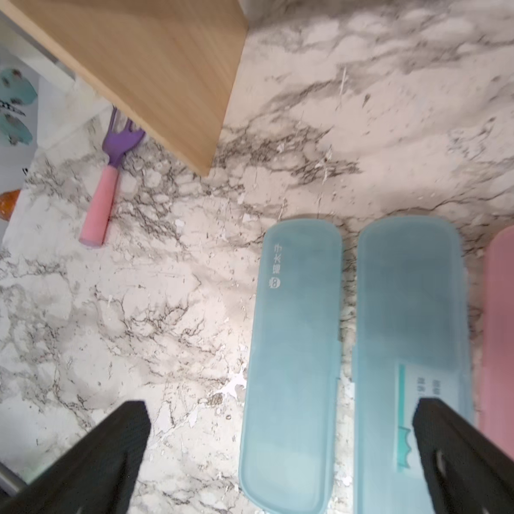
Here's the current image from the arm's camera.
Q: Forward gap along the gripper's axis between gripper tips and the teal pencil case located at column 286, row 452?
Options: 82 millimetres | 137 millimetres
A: 82 millimetres
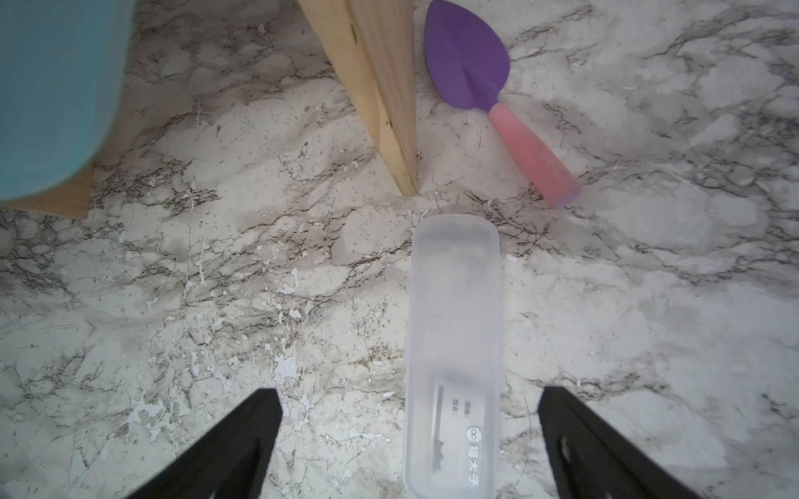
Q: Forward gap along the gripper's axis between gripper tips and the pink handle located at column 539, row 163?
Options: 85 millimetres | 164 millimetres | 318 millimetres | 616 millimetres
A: 164 millimetres
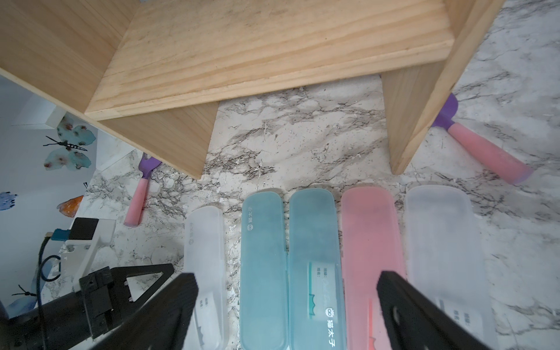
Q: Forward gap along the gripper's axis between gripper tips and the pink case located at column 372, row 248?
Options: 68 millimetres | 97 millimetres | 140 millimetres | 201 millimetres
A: 140 millimetres
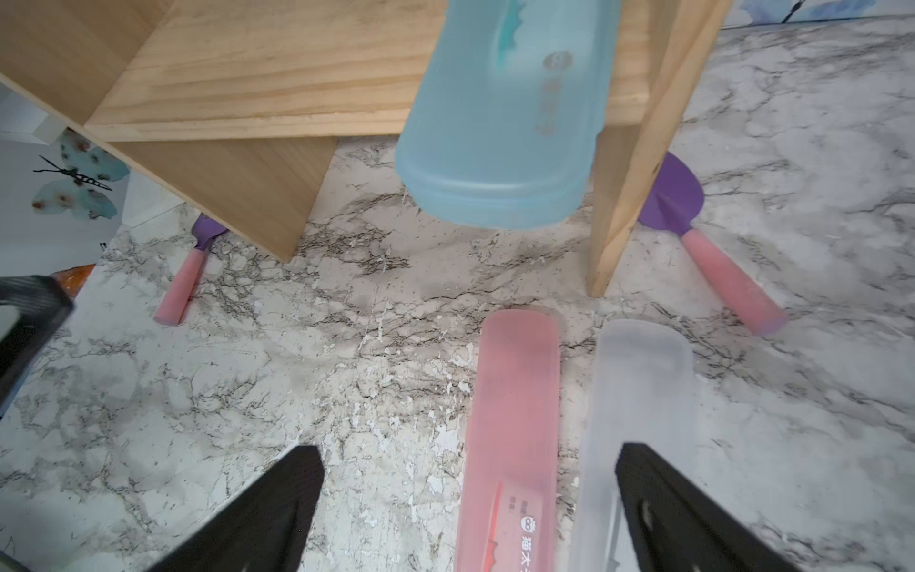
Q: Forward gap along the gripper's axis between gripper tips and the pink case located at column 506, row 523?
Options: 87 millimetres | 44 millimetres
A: 87 millimetres
